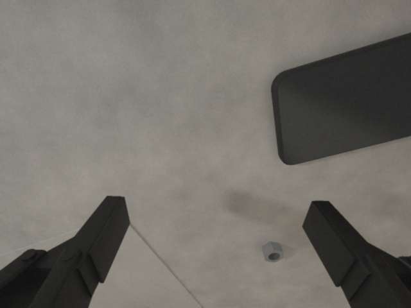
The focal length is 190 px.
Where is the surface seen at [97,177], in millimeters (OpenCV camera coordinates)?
(-89, 19, 155)

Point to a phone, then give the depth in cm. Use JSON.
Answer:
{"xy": [344, 101], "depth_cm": 12.2}

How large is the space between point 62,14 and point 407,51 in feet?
0.64

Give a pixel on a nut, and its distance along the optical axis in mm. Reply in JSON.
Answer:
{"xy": [272, 249], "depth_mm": 194}

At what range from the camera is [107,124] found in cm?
13.3

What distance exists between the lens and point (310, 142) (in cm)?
13.6

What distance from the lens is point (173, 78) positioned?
0.12 meters

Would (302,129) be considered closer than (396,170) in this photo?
Yes

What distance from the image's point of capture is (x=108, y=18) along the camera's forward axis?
0.10 m

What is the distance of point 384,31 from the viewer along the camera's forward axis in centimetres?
11.1

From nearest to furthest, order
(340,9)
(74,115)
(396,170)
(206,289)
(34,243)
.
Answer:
(340,9) < (74,115) < (396,170) < (34,243) < (206,289)

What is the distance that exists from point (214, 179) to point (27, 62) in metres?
0.14

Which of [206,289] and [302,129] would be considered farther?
[206,289]

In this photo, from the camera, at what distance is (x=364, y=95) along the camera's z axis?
0.12 m

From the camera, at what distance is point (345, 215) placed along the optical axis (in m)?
0.19

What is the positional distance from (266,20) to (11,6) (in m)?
0.14

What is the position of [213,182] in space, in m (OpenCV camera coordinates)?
(0.007, 0.024, 0.161)

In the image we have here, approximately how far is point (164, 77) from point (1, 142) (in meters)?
0.13

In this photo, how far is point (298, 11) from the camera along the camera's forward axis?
10.5 centimetres
